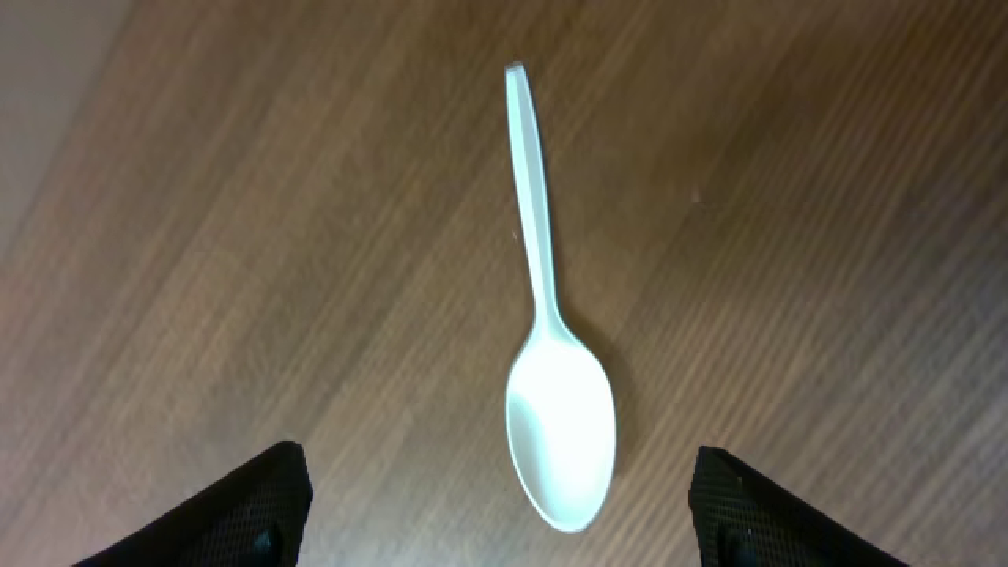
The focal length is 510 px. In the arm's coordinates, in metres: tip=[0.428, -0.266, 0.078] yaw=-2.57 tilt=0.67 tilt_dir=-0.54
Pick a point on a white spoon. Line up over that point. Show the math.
White spoon: pixel (561, 415)
Where the gripper would land: (580, 423)
Gap right in the picture ≈ -0.006 m
Gap up in the picture ≈ 0.002 m
Picture right, in the arm's axes = (cos(yaw), sin(yaw)) = (cos(-2.57), sin(-2.57)) = (-0.841, -0.541)
Picture up, in the arm's axes = (-sin(yaw), cos(yaw)) = (0.541, -0.841)
Move = gap right * picture right + gap up * picture up = -0.006 * (-0.841, -0.541) + 0.002 * (0.541, -0.841) = (0.006, 0.002) m
Target = tip + move = (0.428, -0.266) + (0.006, 0.002) = (0.434, -0.264) m
Length of the move = sqrt(0.006^2 + 0.002^2) = 0.006 m
Lined up before moving (within 0.02 m)? 0.006 < 0.02, so yes
